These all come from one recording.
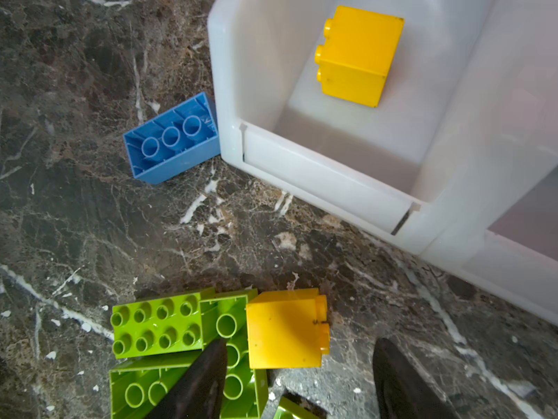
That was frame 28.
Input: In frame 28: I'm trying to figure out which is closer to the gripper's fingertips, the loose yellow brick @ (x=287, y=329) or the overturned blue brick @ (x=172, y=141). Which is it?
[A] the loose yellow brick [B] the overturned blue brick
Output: A
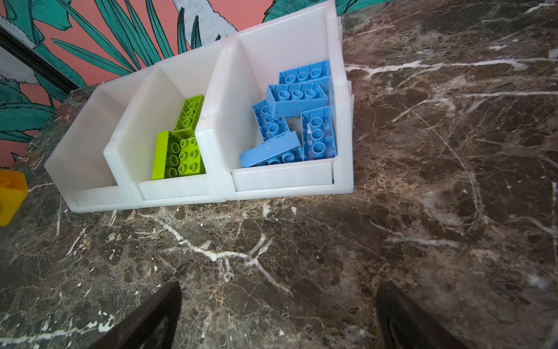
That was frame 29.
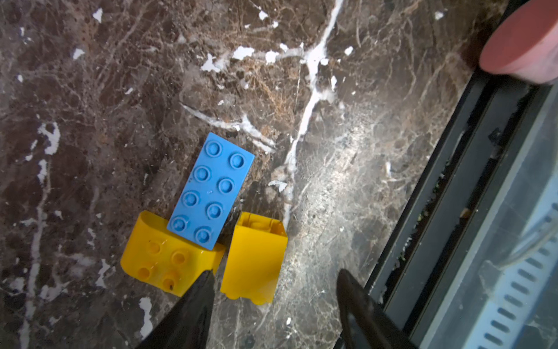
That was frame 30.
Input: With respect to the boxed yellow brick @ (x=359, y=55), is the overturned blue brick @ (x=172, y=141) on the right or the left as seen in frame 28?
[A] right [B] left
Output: B
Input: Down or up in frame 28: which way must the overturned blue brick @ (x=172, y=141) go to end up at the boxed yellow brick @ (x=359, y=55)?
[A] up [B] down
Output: A
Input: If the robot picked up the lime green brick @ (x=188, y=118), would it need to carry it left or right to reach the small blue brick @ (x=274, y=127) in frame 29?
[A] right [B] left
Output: A
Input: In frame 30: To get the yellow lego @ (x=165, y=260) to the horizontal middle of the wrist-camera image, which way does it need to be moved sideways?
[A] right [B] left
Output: A
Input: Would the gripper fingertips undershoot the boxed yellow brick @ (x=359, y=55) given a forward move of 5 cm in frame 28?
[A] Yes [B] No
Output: A
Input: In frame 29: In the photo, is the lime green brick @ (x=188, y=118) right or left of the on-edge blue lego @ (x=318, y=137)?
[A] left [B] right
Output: A
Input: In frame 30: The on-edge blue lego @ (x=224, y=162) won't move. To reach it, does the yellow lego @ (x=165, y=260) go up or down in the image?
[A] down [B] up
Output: B
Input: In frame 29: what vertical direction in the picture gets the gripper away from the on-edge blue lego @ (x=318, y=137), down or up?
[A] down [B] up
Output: A
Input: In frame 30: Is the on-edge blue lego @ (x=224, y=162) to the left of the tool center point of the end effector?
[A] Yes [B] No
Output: A
